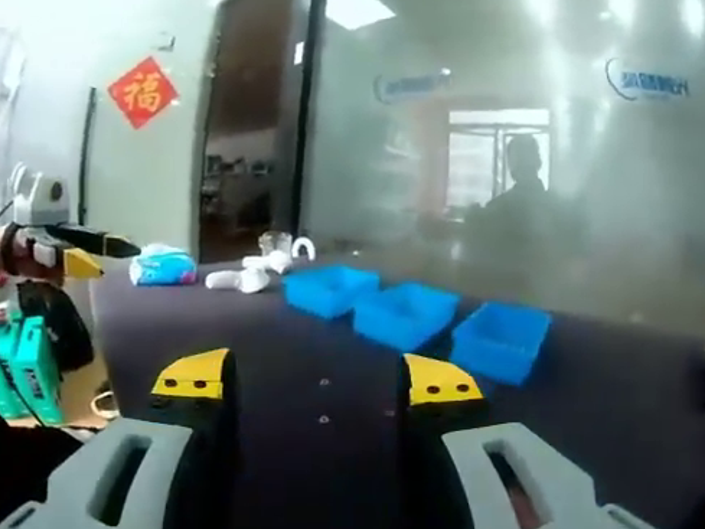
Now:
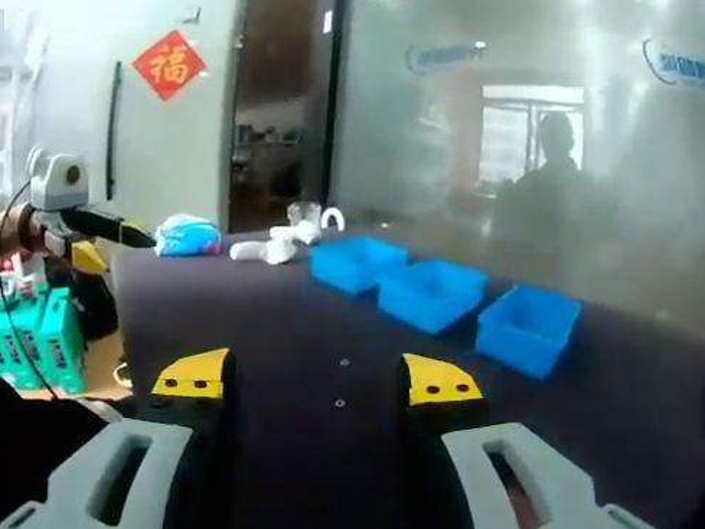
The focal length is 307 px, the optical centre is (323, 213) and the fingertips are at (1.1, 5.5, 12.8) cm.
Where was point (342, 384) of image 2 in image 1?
[325, 401]
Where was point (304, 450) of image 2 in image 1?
[294, 463]
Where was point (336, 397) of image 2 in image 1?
[320, 413]
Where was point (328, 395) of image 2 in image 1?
[312, 412]
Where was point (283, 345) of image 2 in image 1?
[263, 368]
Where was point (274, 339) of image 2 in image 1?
[254, 362]
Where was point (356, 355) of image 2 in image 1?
[335, 375]
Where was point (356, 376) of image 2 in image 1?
[337, 395]
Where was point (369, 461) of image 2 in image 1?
[359, 470]
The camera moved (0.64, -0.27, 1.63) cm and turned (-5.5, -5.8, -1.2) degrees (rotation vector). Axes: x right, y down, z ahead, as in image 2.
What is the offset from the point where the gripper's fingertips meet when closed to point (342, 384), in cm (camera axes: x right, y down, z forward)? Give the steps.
In image 1: (325, 401)
Lens distortion: too large to triangulate
Depth ≈ 27.3 cm
Right of the camera ≈ 1.9 cm
Down from the camera ≈ 17.2 cm
Offset = (right, down, depth) − fingertips = (1.9, 17.2, 27.3) − (1.1, 5.5, 12.8) = (0.8, 11.7, 14.5) cm
Is that point where the fingertips would close? no
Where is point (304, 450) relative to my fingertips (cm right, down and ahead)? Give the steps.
In image 1: (294, 463)
Lens distortion: too large to triangulate
Depth ≈ 18.5 cm
Right of the camera ≈ -1.4 cm
Down from the camera ≈ 18.5 cm
Offset = (right, down, depth) − fingertips = (-1.4, 18.5, 18.5) − (1.1, 5.5, 12.8) = (-2.5, 13.0, 5.7) cm
Is that point where the fingertips would close? no
